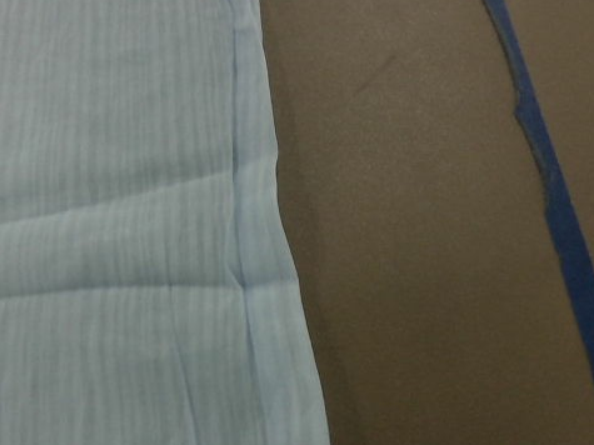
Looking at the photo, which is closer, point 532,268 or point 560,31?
point 532,268

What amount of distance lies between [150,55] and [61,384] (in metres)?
0.13

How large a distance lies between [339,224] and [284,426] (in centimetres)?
6.8

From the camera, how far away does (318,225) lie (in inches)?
7.71

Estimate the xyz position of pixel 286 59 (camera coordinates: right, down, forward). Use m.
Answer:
(-0.004, -0.064, 0.229)

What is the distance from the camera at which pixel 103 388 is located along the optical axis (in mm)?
177

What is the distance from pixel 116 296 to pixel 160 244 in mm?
22

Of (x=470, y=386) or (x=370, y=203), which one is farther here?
(x=370, y=203)

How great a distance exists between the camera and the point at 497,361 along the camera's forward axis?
17.1 cm

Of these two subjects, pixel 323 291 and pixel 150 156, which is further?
pixel 150 156

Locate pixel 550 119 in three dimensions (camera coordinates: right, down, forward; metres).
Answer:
(0.090, -0.037, 0.207)

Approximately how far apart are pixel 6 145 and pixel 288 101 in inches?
4.26

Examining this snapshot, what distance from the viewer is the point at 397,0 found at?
9.35 inches

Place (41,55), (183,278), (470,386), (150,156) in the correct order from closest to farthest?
(470,386) < (183,278) < (150,156) < (41,55)

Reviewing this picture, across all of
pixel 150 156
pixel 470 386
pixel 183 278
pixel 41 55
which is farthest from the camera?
pixel 41 55

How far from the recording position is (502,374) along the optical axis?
0.555ft

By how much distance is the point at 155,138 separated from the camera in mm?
216

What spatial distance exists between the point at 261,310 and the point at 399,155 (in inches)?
2.91

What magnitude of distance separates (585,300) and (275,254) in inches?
3.85

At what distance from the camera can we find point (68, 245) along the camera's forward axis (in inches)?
7.83

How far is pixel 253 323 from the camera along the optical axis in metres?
0.18

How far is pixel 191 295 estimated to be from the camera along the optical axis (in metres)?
0.19

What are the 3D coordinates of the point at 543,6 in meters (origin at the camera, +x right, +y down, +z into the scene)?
(0.097, -0.085, 0.229)
